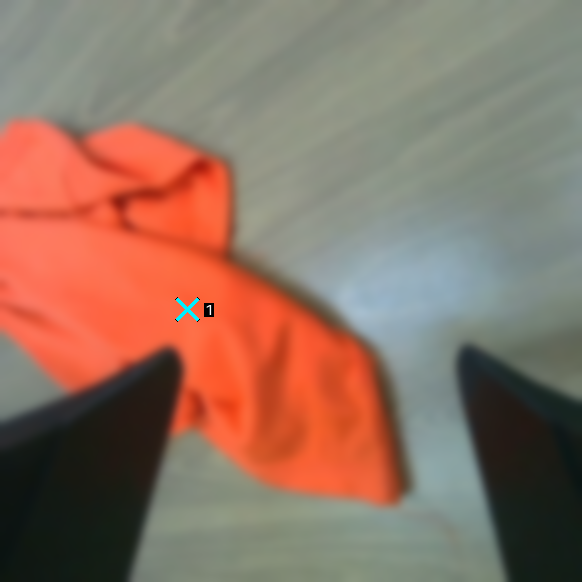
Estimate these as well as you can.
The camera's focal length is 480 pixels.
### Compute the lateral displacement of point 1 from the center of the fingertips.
left 7.6 cm

